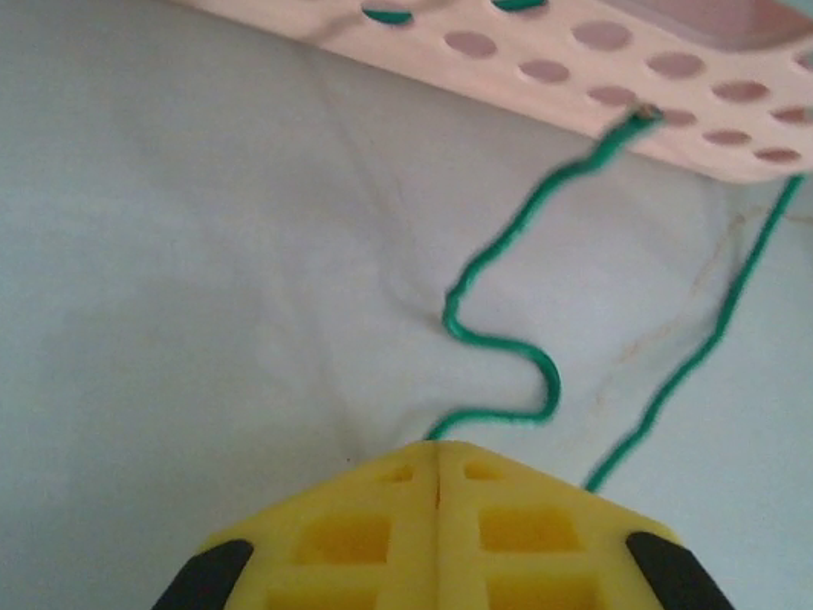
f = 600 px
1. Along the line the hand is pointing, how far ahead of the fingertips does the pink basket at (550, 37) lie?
26mm
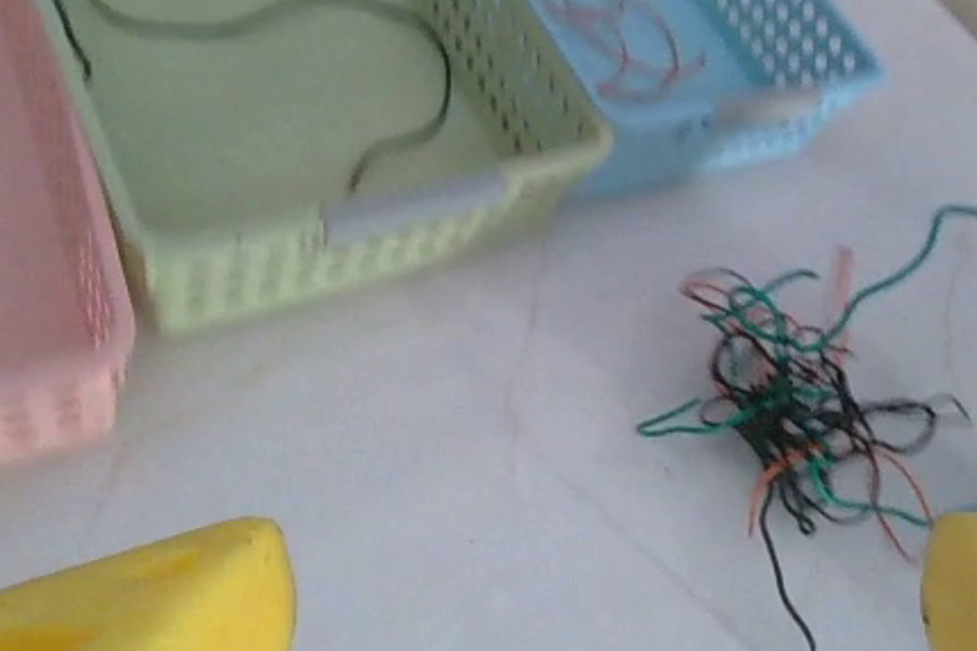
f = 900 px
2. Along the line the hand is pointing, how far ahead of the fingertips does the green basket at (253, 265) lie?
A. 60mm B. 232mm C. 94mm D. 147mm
B. 232mm
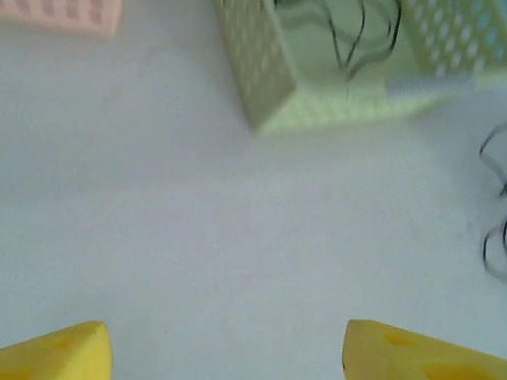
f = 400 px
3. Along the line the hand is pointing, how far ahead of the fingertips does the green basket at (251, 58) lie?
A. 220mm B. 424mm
A. 220mm
